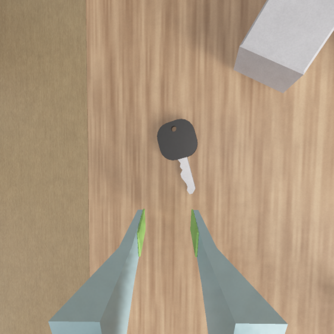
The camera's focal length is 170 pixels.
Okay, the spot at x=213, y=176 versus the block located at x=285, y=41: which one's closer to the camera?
the block located at x=285, y=41

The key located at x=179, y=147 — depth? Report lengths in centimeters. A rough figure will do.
approx. 12 centimeters

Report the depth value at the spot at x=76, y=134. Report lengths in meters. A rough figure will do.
approx. 1.25 meters

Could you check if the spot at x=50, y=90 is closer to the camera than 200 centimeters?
yes

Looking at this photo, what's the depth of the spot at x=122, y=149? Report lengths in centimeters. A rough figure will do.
approx. 14 centimeters

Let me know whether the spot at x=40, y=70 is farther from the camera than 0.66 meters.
yes

